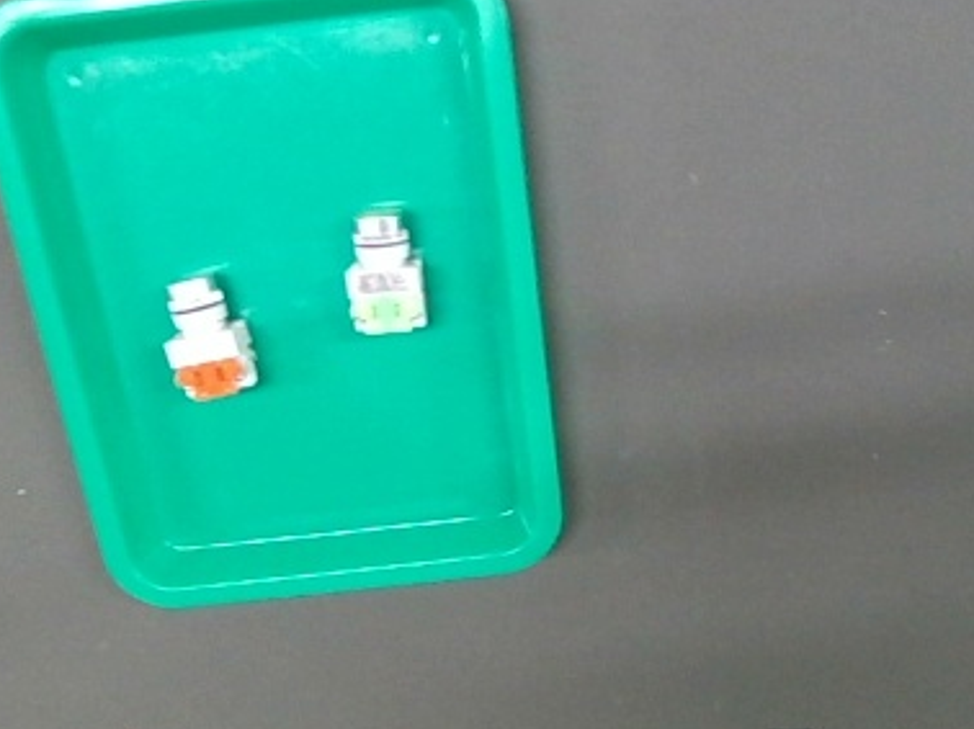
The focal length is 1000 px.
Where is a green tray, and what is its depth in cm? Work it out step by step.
Position in the image: (184, 127)
Edges: (34, 311), (531, 254)
Size in the image = sqrt((531 - 34)**2 + (311 - 254)**2) = 500 px
Real size ~ 26.3 cm
Distance = focal length * real size / size in the image = 1000 * 26.3 / 500 = 52.6 cm
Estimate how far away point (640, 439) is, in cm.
58.4
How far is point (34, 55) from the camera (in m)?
0.498
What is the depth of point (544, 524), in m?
0.570
